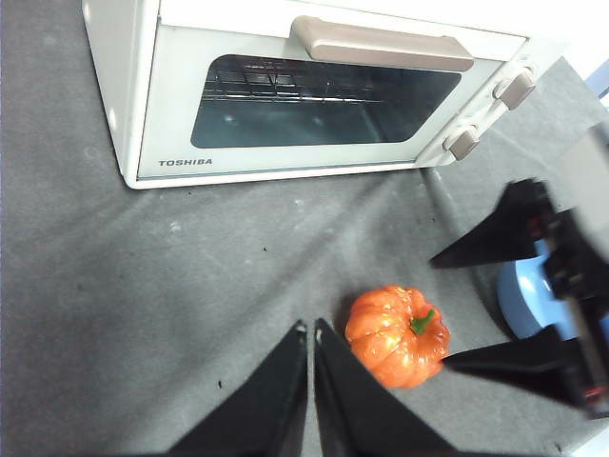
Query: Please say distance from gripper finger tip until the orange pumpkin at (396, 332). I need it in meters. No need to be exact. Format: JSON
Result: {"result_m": 0.21}
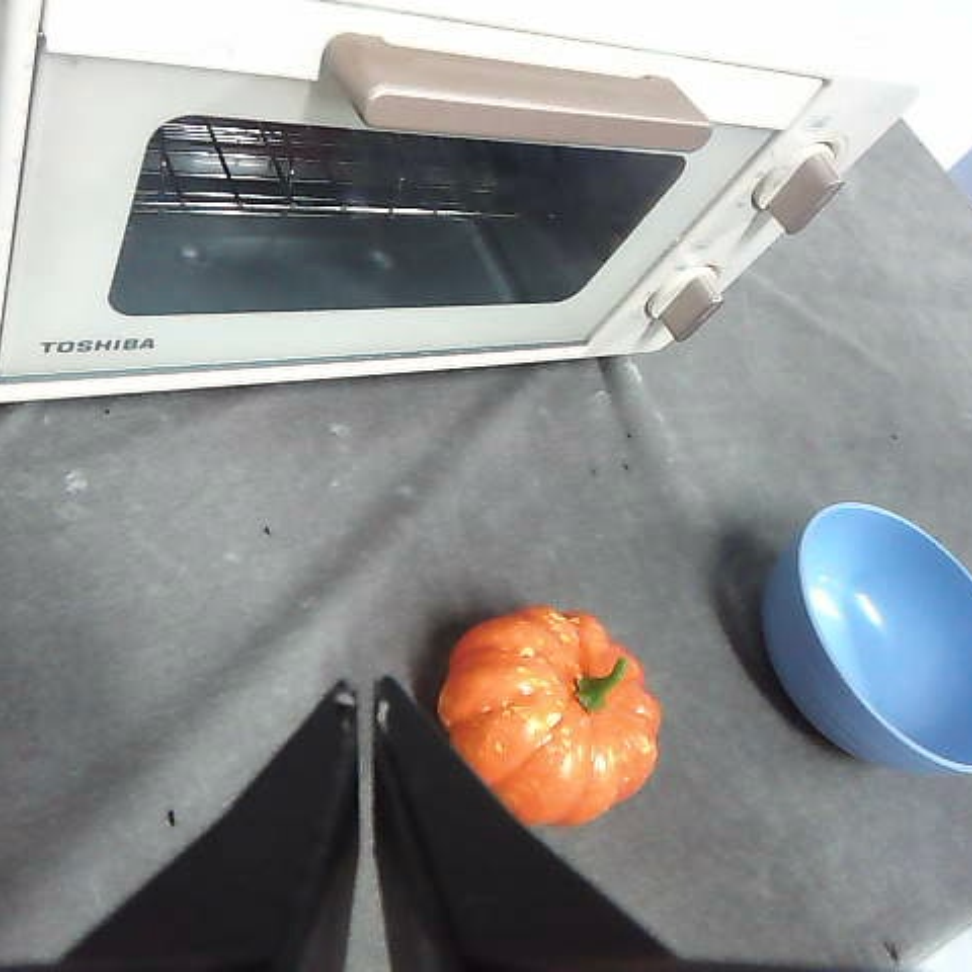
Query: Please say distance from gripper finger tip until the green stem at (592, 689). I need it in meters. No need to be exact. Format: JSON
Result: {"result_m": 0.23}
